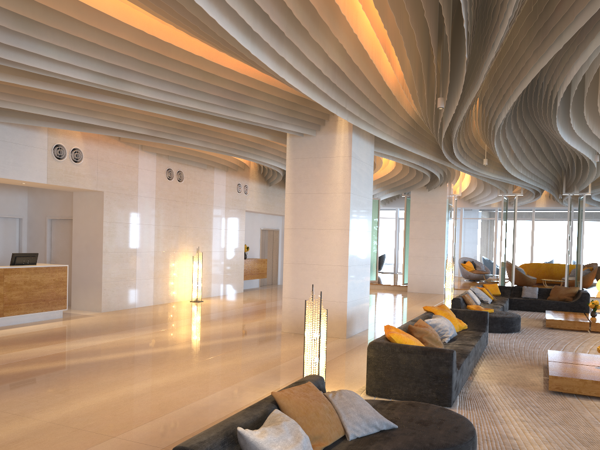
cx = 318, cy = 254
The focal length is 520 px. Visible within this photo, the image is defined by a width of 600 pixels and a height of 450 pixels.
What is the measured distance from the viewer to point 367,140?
9582 millimetres

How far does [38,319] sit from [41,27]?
6187 mm

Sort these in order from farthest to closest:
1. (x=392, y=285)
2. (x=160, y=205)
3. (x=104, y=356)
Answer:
(x=392, y=285) → (x=160, y=205) → (x=104, y=356)

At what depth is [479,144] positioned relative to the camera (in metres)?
11.5

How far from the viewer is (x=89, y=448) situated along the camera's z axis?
4.00 meters

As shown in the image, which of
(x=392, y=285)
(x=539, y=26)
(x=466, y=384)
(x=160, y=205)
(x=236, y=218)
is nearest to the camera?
(x=539, y=26)

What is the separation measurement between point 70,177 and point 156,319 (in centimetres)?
328

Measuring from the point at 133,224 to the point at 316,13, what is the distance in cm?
798

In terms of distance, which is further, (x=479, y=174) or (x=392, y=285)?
(x=392, y=285)

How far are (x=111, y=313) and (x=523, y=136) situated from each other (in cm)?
960

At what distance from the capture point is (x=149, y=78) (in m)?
6.69

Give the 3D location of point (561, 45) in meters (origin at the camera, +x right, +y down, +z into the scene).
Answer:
(2.25, -1.94, 4.81)

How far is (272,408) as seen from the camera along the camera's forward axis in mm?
3316

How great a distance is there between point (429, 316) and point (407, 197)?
11.3 meters

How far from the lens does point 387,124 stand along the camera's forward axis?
8859 millimetres

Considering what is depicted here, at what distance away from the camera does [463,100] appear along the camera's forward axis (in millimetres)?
7277

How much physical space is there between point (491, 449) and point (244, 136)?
8319 mm

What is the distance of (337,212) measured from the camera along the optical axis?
897cm

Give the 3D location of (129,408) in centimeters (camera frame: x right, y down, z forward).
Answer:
(-180, 147, 496)

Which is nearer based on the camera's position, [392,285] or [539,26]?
[539,26]

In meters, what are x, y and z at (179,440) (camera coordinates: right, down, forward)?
(-1.12, 1.50, 4.22)

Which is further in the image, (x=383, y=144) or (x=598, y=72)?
(x=383, y=144)

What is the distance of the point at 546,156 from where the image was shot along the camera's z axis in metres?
12.7
